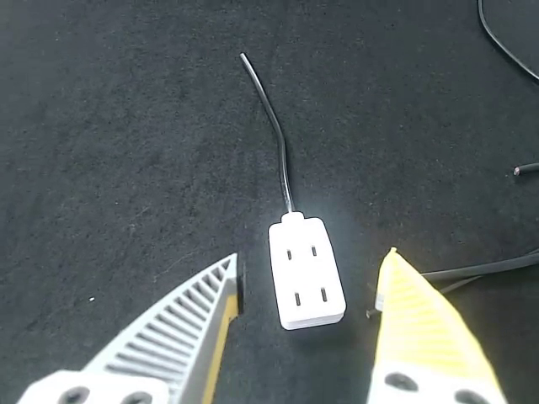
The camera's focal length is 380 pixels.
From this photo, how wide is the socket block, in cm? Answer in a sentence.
The socket block has a width of 2.9 cm.
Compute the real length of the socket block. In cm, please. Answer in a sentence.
At full length, the socket block measures close to 5.6 cm.
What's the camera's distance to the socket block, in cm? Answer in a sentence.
The socket block lies at roughly 17.1 cm from the camera.
